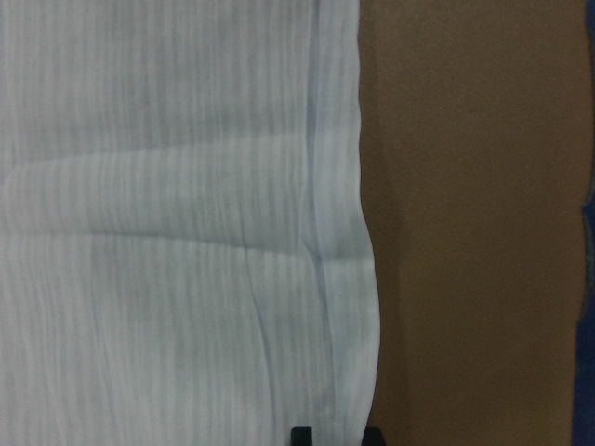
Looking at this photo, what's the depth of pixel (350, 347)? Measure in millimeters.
Estimated at 152mm.
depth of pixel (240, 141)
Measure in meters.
I'd estimate 0.15m.
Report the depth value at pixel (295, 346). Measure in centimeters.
About 15cm from the camera.
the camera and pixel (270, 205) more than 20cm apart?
no
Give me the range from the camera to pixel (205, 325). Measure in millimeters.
Approximately 156mm.
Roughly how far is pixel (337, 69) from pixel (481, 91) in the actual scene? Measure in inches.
Looks like 2in.
